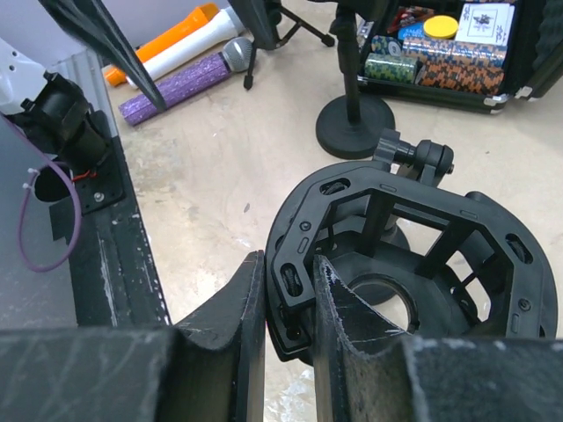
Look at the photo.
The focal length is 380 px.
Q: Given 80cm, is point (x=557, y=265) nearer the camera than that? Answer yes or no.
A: yes
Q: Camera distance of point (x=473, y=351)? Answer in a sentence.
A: Point (x=473, y=351) has a depth from the camera of 3.3cm.
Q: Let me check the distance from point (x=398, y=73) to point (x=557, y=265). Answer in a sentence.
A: Going straight from point (x=398, y=73) to point (x=557, y=265) covers 30.9cm.
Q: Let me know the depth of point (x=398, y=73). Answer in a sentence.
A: In camera coordinates, point (x=398, y=73) has a depth of 52.2cm.
